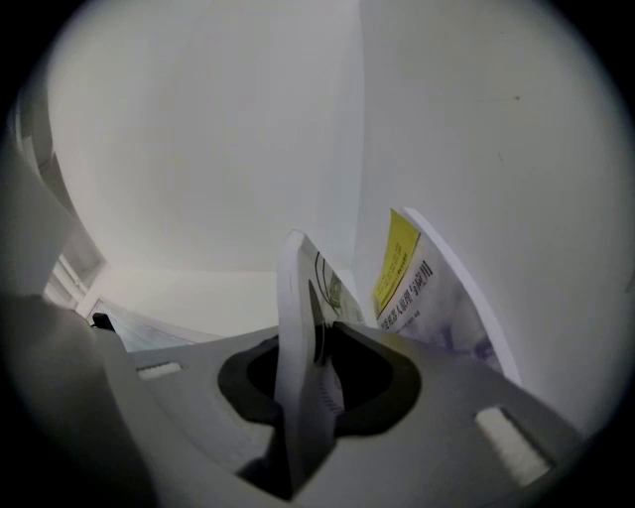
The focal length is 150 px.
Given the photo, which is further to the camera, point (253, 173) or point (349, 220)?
point (349, 220)

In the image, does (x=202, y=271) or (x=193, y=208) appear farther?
(x=202, y=271)

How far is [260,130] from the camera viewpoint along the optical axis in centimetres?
25.5

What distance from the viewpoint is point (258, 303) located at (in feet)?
1.52

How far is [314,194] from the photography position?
36.0cm

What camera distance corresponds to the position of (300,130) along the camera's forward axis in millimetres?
261

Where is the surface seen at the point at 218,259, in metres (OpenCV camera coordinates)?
(-0.373, 0.030, 0.495)

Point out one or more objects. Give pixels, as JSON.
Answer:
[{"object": "yellow-labelled book", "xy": [399, 263]}]

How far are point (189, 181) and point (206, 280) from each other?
15.02 inches

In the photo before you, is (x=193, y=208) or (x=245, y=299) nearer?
(x=193, y=208)

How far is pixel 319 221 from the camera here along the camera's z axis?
412 mm

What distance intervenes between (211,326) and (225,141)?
0.52 metres

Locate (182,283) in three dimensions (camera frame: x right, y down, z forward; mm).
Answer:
(-575, 134, 491)

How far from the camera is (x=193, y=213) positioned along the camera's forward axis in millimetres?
370

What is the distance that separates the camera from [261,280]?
1.726 feet

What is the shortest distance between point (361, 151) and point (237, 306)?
1.871 ft

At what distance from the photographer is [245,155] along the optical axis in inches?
11.27

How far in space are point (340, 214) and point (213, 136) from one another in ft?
1.22
